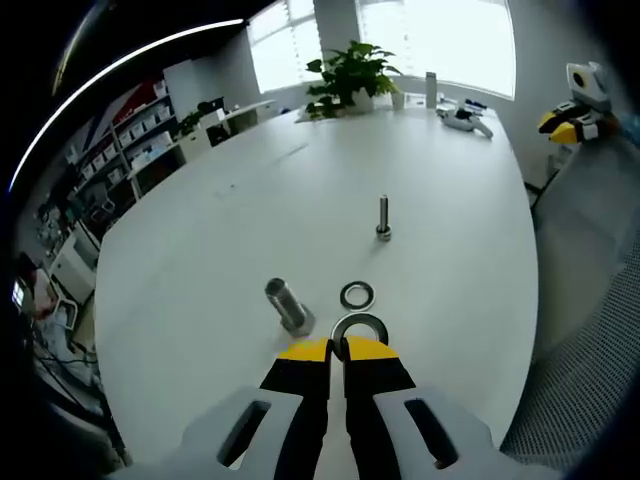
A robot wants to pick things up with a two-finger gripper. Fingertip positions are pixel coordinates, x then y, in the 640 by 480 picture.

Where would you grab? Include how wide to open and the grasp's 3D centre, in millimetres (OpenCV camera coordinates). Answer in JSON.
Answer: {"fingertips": [[261, 300], [315, 313]], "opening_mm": 53, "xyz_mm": [-40, 55, 172]}

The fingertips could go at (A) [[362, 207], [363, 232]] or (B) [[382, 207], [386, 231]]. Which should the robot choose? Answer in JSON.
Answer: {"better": "B", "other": "misses"}

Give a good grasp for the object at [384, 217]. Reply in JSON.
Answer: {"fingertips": [[370, 210], [399, 226]]}

